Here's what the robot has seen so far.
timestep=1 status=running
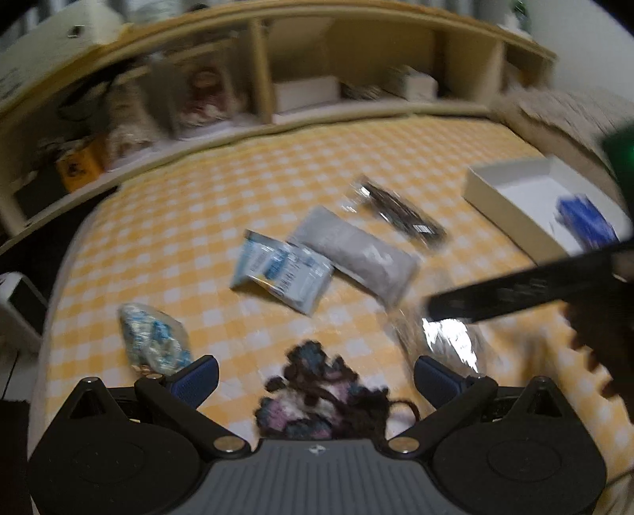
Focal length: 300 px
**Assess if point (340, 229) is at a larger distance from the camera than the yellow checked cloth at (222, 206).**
No

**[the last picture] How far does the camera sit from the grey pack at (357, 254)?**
~12.0 inches

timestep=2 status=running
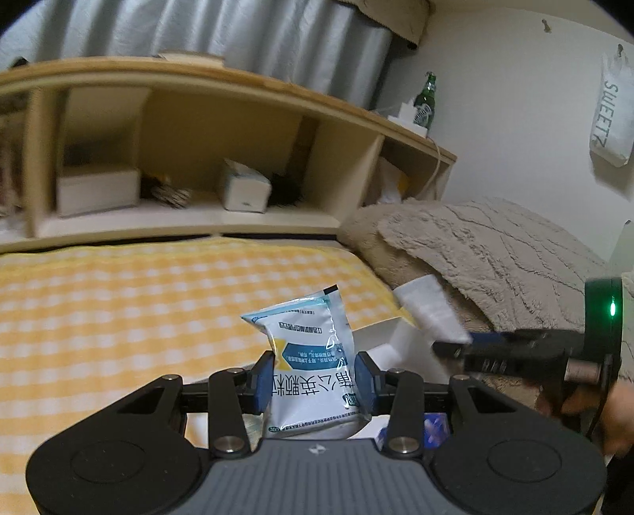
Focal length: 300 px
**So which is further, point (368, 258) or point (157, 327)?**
Point (368, 258)

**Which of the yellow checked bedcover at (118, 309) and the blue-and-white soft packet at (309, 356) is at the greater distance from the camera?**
The yellow checked bedcover

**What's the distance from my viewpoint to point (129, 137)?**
~18.0 inches

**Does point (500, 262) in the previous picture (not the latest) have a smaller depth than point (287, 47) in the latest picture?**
Yes

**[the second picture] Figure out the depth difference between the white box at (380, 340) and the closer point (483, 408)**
~13.3 inches

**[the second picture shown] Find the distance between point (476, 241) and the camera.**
~18.3 inches

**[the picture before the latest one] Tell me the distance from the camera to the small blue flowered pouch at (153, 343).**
~7.7 inches

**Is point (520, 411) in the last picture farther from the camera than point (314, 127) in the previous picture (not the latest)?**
No

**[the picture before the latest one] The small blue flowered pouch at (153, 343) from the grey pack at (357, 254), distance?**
~8.4 inches

